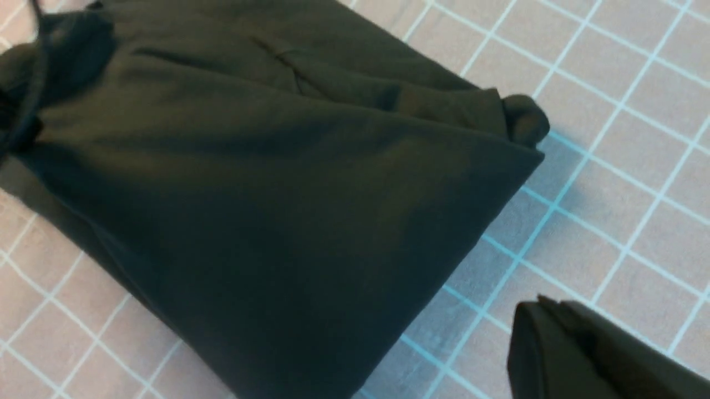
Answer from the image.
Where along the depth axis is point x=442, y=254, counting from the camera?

I'd estimate 29.5 cm.

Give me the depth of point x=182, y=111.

Roughly 32.5 cm from the viewpoint.

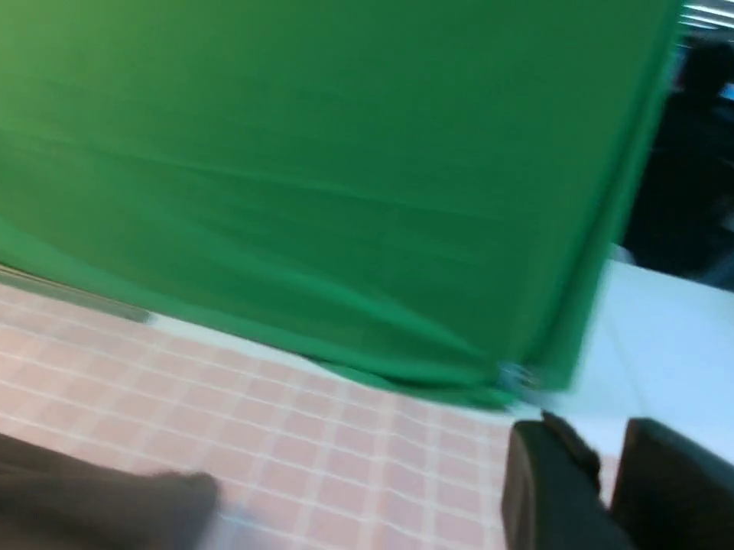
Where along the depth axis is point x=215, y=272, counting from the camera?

I'd estimate 70.4 cm.

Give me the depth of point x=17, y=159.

Roughly 68.5 cm from the viewpoint.

